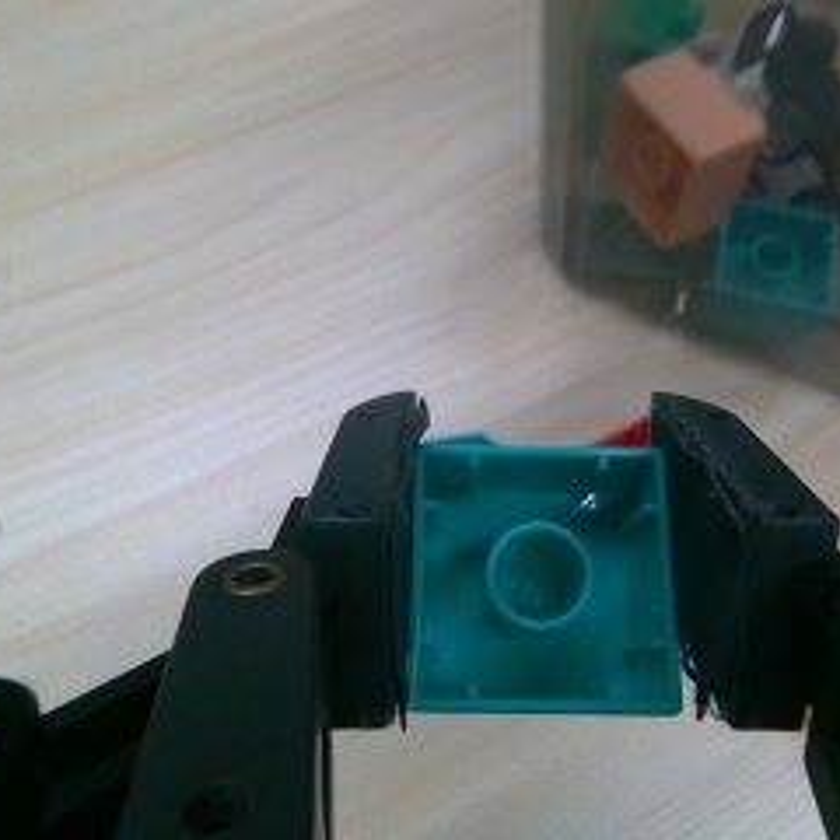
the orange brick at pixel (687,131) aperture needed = 37 mm.
